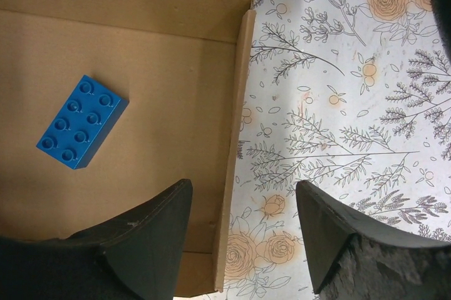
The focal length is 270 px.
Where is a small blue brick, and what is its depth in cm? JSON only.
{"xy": [90, 112], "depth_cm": 19.5}
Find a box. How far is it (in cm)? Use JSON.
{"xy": [161, 49], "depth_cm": 22.0}
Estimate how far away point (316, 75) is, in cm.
23.6
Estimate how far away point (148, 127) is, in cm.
22.1
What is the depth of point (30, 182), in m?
0.215
